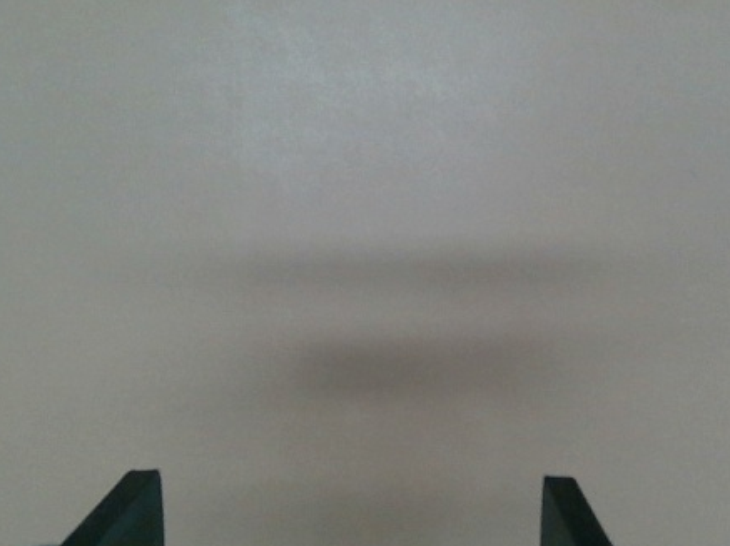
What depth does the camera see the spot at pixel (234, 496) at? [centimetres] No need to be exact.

Depth: 57 centimetres.

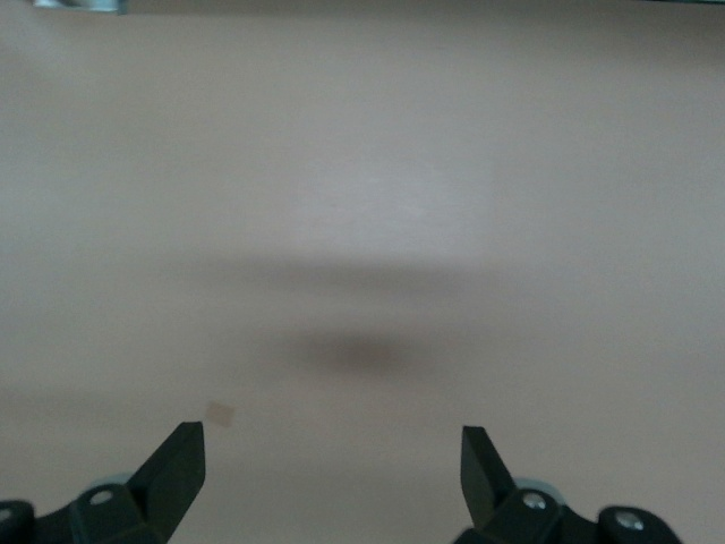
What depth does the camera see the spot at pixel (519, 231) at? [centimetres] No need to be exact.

Depth: 46 centimetres.

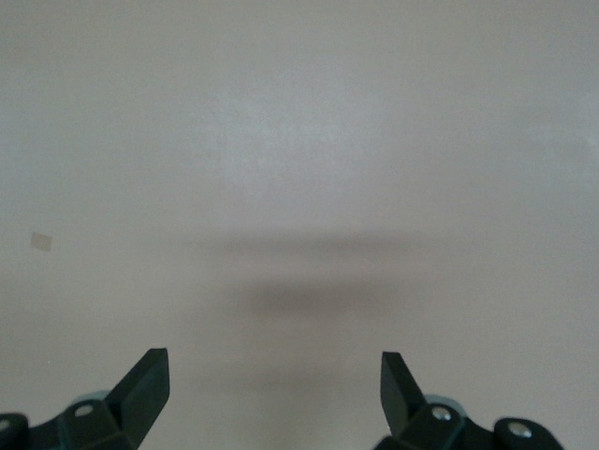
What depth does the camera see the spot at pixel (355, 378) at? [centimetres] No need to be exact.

Depth: 59 centimetres.

